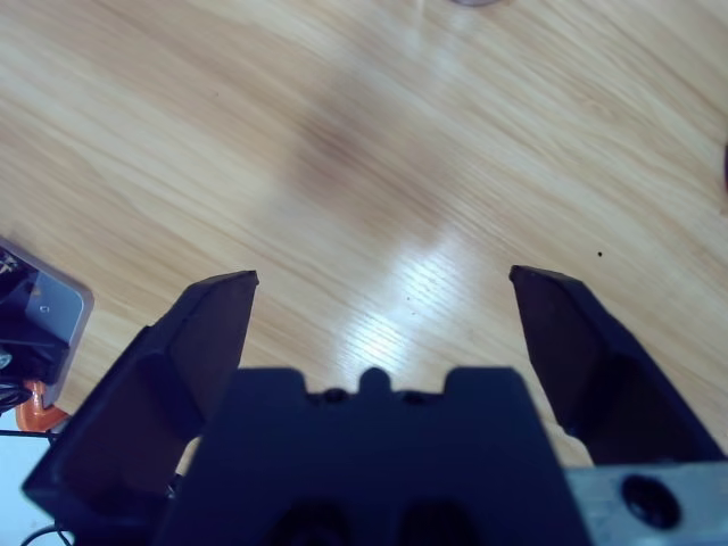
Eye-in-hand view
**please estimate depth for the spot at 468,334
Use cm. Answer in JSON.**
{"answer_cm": 24.3}

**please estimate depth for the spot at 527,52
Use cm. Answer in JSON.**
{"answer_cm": 20.0}

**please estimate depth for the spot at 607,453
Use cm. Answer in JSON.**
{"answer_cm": 7.4}

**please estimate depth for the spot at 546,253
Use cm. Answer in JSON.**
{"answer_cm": 22.8}

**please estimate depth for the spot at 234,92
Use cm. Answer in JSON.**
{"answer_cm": 20.9}

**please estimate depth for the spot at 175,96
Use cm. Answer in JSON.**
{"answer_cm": 21.0}

